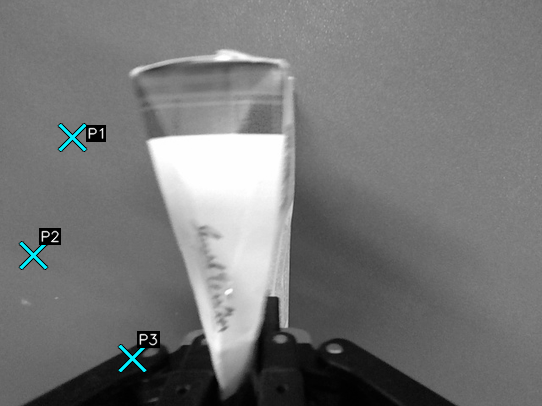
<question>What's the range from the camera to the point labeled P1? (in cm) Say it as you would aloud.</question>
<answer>twenty centimetres</answer>
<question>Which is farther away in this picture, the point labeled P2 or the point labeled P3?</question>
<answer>the point labeled P2</answer>
